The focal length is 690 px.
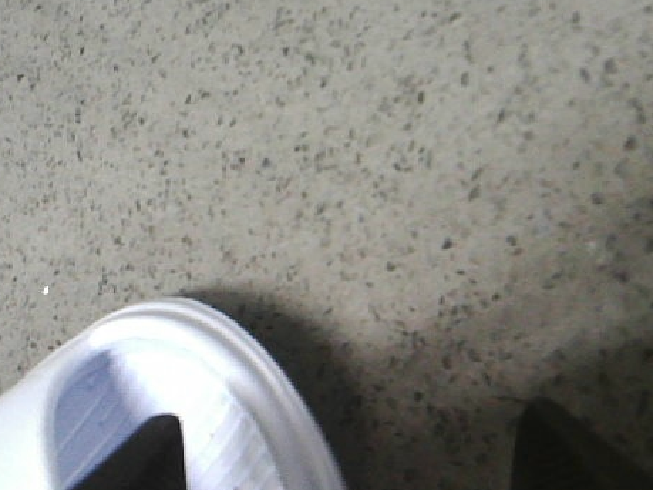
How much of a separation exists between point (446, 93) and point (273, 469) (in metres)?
0.086

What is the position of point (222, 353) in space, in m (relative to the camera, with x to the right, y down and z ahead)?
(-0.021, 0.022, 0.143)

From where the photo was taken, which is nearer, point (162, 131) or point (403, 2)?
point (403, 2)

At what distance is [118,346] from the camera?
0.161 meters

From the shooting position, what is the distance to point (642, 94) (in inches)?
5.10

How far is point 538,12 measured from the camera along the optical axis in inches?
5.68

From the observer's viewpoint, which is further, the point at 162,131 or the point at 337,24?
the point at 162,131

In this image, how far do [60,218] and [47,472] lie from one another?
98 millimetres

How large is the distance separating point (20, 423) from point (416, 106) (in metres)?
0.110

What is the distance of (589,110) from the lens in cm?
13.5

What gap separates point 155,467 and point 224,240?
9.0 centimetres

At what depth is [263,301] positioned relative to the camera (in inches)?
6.69

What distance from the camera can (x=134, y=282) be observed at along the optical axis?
0.196 meters

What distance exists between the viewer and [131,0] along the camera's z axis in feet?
0.718

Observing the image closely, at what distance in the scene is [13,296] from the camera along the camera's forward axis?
0.738ft

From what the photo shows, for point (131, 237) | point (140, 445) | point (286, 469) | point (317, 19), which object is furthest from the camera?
point (131, 237)

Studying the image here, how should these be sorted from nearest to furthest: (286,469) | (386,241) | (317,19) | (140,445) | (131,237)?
(140,445) < (286,469) < (386,241) < (317,19) < (131,237)

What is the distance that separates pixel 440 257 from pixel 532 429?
51 millimetres

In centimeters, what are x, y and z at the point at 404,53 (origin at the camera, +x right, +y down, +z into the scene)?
(1.8, -4.4, 16.1)

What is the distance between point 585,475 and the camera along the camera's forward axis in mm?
86

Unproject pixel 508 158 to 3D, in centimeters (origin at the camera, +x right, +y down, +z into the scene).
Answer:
(3.7, -1.8, 14.2)

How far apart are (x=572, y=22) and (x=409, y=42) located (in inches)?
1.44

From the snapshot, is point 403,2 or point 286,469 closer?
point 286,469
